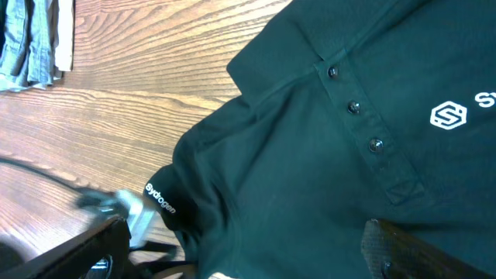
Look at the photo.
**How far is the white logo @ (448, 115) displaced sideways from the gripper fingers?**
Approximately 14.6 centimetres to the right.

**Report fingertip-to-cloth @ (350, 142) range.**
That's about 14.9 centimetres.

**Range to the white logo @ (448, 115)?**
The camera is 18.0 centimetres from the white logo @ (448, 115).

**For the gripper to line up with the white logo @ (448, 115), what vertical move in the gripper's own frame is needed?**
1.1 centimetres up in the wrist view.

